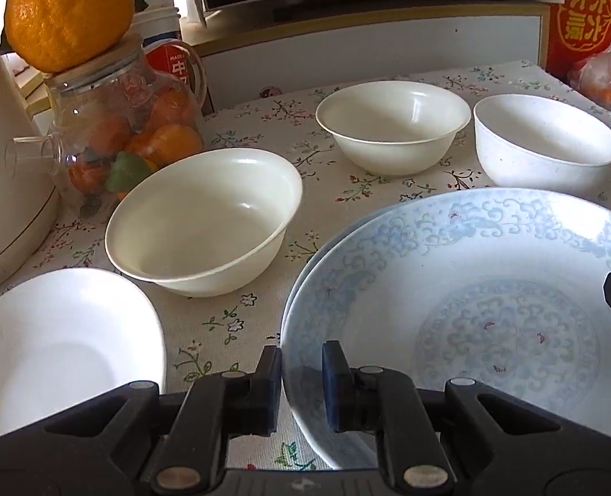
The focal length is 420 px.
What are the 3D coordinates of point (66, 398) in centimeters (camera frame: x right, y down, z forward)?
(-12.9, 8.1, 18.9)

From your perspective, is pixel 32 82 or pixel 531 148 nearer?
pixel 531 148

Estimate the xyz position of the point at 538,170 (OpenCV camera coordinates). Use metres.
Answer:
(0.138, -0.047, 0.218)

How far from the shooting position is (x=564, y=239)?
18.4 centimetres

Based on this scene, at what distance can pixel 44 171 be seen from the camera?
25.8 centimetres

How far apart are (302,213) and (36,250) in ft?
0.740

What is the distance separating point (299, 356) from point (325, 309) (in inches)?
1.13

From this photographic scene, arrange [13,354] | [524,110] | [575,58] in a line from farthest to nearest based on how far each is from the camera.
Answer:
1. [575,58]
2. [524,110]
3. [13,354]

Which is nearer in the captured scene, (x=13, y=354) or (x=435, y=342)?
(x=435, y=342)

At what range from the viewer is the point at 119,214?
0.236 metres

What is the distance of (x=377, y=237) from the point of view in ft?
0.643

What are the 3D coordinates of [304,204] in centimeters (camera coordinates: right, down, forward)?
(0.0, -3.0, 28.8)

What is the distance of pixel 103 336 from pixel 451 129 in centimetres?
27.5

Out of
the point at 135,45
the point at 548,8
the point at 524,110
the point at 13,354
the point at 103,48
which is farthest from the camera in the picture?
the point at 548,8

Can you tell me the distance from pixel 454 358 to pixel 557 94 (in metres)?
0.374

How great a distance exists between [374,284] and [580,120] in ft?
0.740

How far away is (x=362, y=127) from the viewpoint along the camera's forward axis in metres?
0.331

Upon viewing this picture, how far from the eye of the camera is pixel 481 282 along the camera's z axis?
197 millimetres

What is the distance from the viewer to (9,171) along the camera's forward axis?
0.776ft

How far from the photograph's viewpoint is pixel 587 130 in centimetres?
25.8

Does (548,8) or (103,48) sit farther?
(548,8)

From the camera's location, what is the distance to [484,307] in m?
0.191

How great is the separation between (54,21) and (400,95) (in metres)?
0.269
